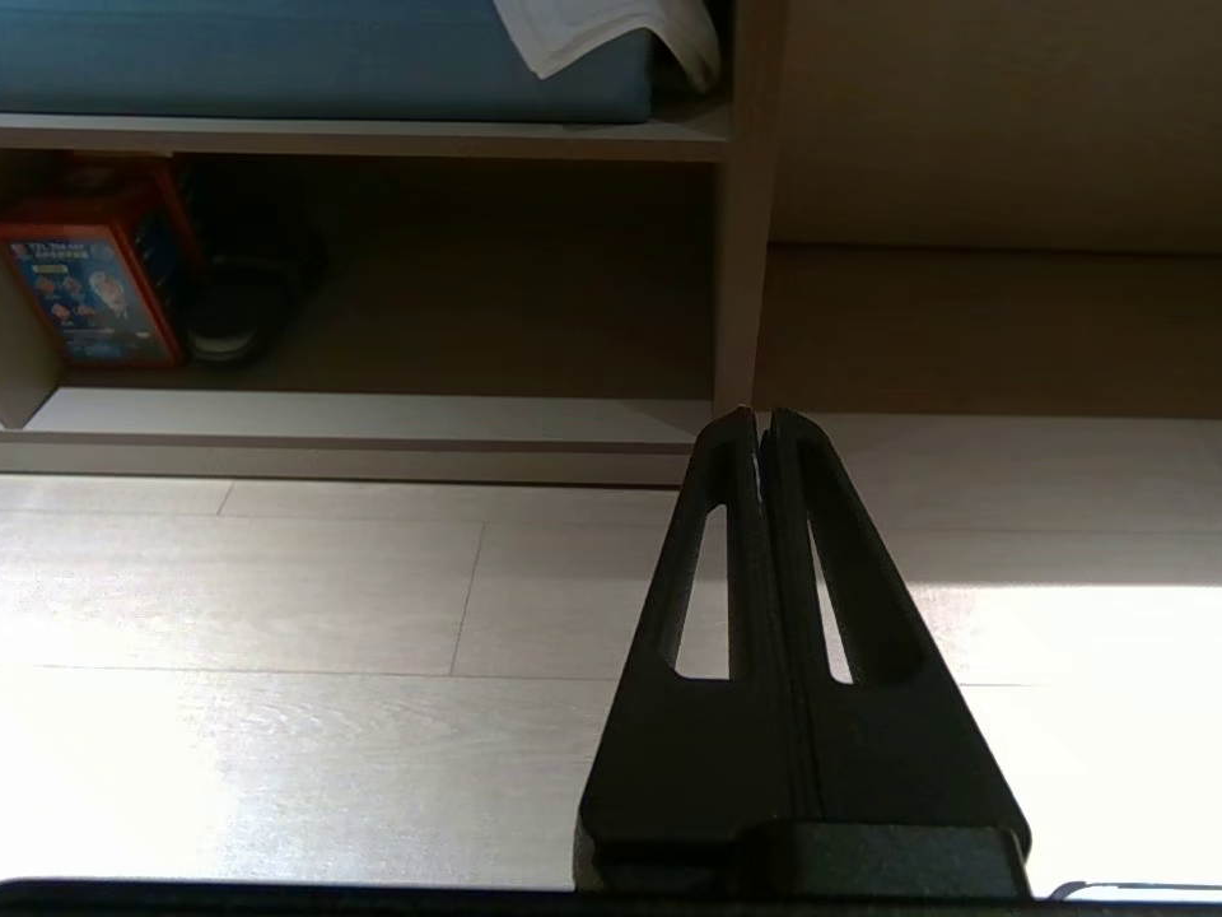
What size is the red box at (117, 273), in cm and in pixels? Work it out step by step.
True size ~ 16.8 cm
Edge pixels: (41, 316), (175, 241)
Size in the image = sqrt((175 - 41)**2 + (316 - 241)**2) = 154 px
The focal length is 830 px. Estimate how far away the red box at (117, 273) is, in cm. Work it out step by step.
Distance = focal length * true size / size in the image = 830 * 16.8 / 154 = 90.5 cm
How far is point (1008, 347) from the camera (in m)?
1.15
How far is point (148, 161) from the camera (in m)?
0.93
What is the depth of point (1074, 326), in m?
1.19
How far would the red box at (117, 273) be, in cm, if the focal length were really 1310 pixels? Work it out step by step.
Distance = focal length * true size / size in the image = 1310 * 16.8 / 154 = 142.9 cm
